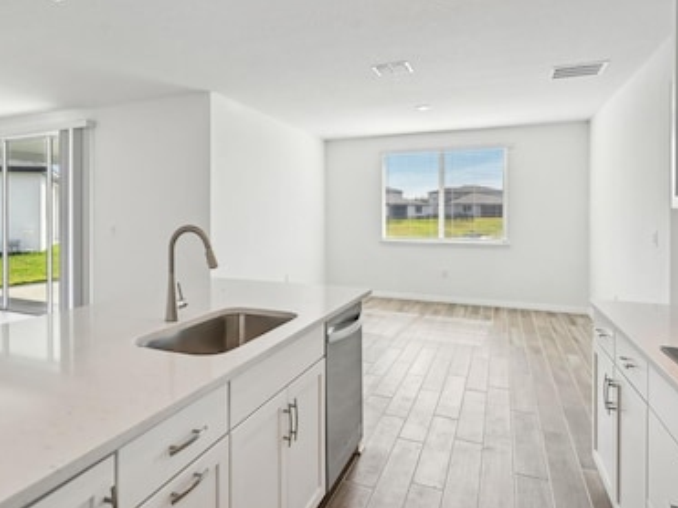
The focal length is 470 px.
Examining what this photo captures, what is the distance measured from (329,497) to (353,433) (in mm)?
380

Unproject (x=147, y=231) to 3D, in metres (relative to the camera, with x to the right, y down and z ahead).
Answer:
(-2.22, -0.26, 5.12)

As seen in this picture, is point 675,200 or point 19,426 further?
point 675,200

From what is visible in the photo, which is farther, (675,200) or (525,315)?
(525,315)

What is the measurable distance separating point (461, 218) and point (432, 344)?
2919 mm

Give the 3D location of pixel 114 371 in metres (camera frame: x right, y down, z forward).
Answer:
(-0.64, 0.33, 1.28)

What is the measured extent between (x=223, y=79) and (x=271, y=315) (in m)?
2.95

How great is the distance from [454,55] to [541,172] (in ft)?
12.6

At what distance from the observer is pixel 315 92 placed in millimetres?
4884

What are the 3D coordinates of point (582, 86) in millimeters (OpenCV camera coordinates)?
(2309, -1679, 5097)

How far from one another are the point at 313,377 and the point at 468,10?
7.93 feet

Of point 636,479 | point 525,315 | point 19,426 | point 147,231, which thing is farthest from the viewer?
point 525,315

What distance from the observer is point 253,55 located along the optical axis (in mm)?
3647

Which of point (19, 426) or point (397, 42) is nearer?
point (19, 426)

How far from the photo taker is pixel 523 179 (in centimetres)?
732

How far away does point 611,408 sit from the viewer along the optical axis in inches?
92.1

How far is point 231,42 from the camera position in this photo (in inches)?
131

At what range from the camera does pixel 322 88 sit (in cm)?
476

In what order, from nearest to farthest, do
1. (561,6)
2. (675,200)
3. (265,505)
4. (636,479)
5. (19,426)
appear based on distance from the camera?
(19,426) → (265,505) → (636,479) → (675,200) → (561,6)

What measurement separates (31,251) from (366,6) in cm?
560

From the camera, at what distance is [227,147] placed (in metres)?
5.10

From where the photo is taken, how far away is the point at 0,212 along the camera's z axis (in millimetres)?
6056

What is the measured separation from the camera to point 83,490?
0.87 metres
